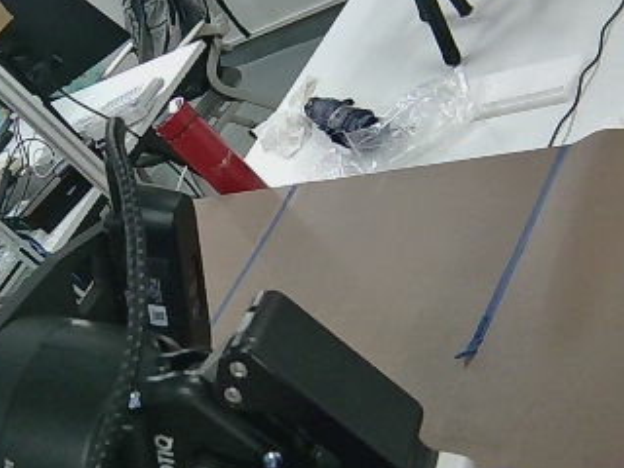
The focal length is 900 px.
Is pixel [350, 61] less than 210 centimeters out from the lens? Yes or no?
Yes.
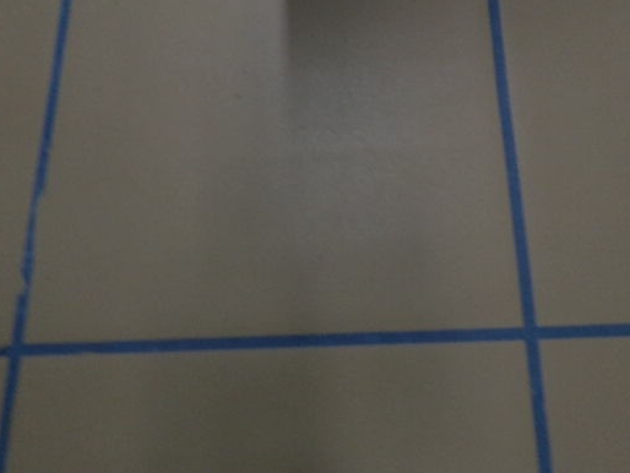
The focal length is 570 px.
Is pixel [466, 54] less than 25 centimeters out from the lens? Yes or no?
No.
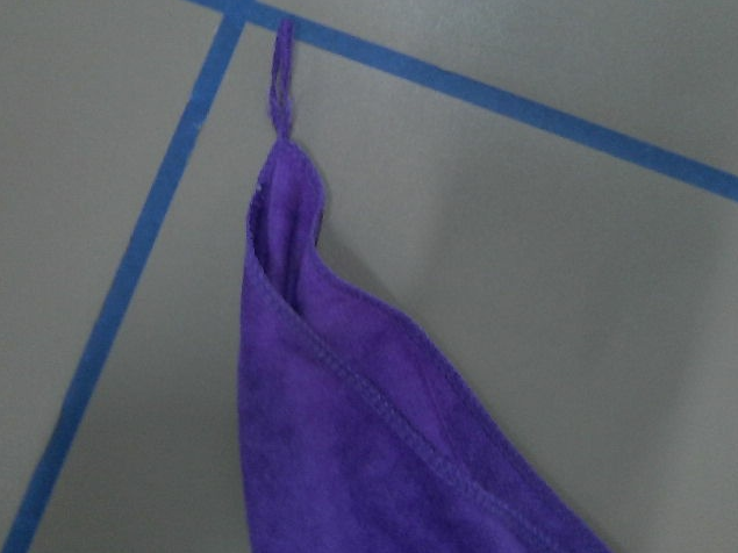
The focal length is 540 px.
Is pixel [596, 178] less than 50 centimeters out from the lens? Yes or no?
Yes.
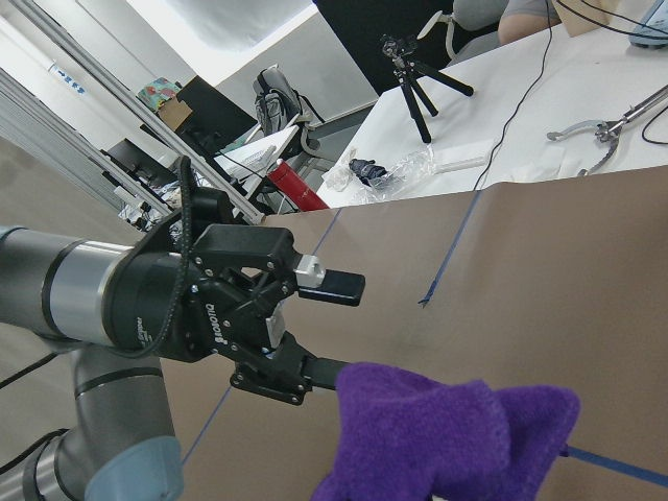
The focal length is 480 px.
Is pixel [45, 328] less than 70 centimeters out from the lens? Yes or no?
Yes.
